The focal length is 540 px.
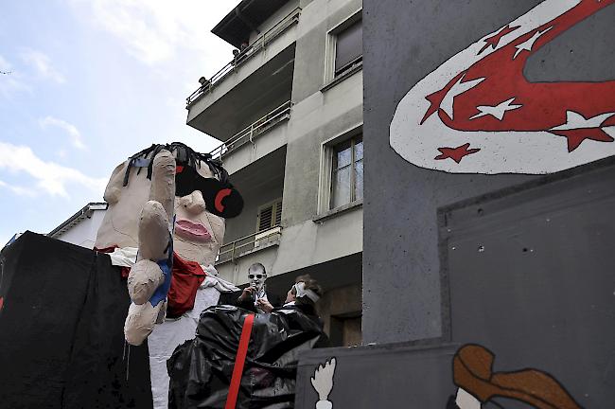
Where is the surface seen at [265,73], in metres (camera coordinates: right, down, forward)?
(-0.93, -2.90, 11.98)

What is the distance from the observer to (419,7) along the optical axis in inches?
121

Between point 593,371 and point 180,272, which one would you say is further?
point 180,272

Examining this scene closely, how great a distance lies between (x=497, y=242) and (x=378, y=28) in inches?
80.3

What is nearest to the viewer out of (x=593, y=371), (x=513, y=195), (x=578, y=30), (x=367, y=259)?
(x=593, y=371)

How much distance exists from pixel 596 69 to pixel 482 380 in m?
1.32

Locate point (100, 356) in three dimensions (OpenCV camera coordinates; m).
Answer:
(-1.75, 1.28, 4.58)

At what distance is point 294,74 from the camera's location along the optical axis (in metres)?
10.7

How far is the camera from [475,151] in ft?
8.04

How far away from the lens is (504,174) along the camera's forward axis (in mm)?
2318

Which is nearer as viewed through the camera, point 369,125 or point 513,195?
point 513,195

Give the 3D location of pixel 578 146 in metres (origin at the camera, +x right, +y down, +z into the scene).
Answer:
(1.04, -0.22, 2.08)

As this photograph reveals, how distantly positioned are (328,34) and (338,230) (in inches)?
162

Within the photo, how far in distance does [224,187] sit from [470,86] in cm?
245

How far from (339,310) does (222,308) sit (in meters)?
5.93

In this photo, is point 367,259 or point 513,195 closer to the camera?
point 513,195

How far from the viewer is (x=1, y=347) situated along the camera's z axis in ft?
13.7

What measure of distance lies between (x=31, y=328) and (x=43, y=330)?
0.29ft

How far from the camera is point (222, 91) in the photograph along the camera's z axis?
42.7ft

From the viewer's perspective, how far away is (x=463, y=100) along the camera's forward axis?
8.48ft

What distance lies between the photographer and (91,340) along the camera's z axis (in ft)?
15.1

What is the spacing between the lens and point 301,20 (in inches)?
440

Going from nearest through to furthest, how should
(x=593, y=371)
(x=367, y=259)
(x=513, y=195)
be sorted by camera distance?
(x=593, y=371) → (x=513, y=195) → (x=367, y=259)
